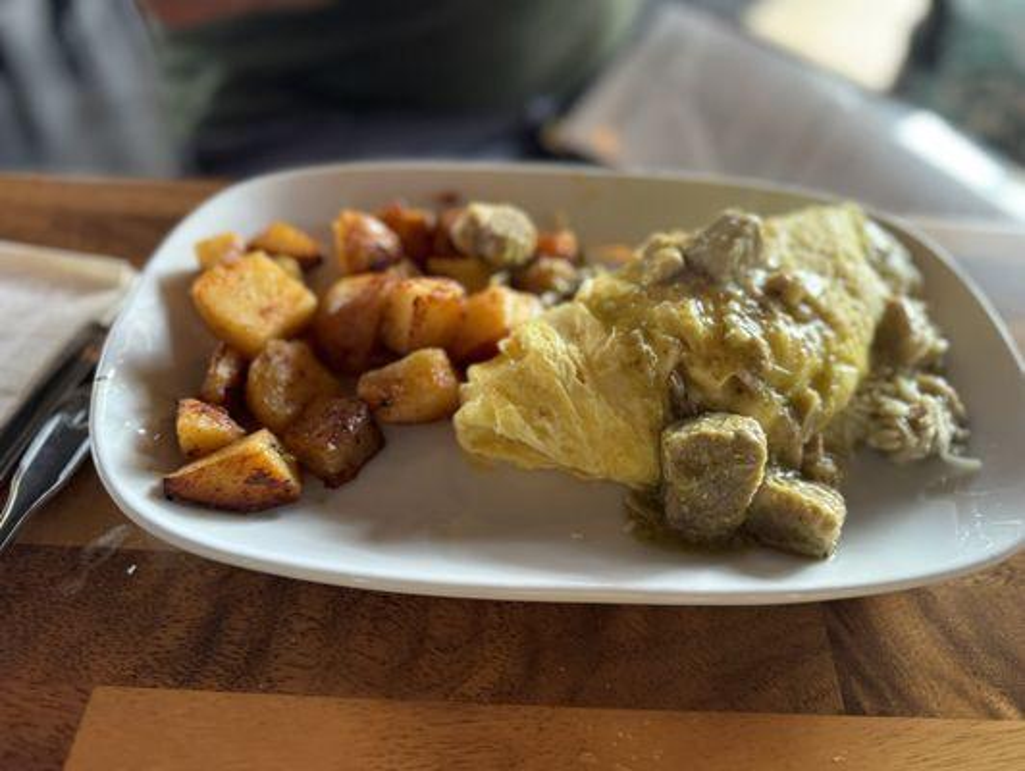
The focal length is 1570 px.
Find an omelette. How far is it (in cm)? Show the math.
Location: (717, 374)
Edge pixels: (459, 432), (929, 324)
Size in pixels = sqrt((929 - 459)^2 + (432 - 324)^2) = 482 px
Real size: about 15.8 cm
Distance from the camera = focal length * real size / size in pixels = 1570 * 15.8 / 482 = 51.5 cm
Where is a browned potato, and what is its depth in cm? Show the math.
Location: (239, 477)
Edge pixels: (164, 486), (297, 469)
Size in pixels = sqrt((297 - 164)^2 + (486 - 469)^2) = 134 px
Real size: about 4.2 cm
Distance from the camera = focal length * real size / size in pixels = 1570 * 4.2 / 134 = 49.2 cm
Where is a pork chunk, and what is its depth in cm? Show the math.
Location: (711, 475)
Edge pixels: (692, 540), (729, 415)
Size in pixels = sqrt((729 - 692)^2 + (540 - 415)^2) = 130 px
Real size: about 4.0 cm
Distance from the camera = focal length * real size / size in pixels = 1570 * 4.0 / 130 = 48.3 cm
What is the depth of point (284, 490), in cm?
49.3
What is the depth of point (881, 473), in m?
0.526
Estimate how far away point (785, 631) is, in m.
0.488
